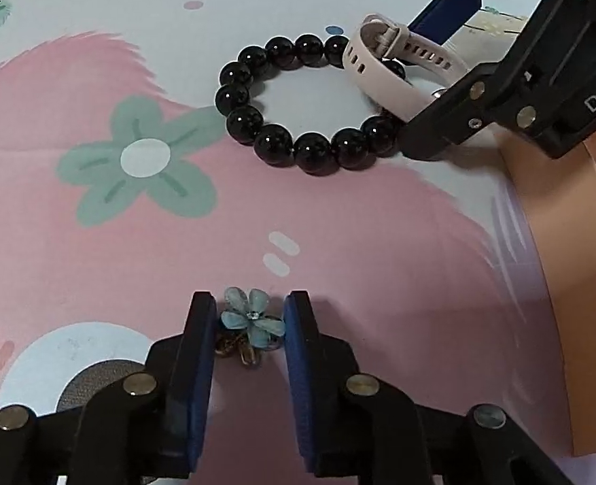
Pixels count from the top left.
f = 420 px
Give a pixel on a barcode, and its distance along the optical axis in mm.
not in the image

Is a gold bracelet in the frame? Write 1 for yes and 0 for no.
0

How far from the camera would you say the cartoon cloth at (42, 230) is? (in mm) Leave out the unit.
139

